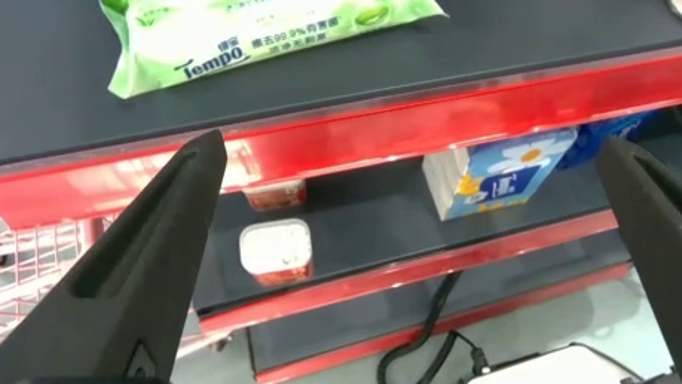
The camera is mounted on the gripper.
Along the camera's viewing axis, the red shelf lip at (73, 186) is 288 millimeters out.
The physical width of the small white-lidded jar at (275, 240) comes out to 86 millimeters.
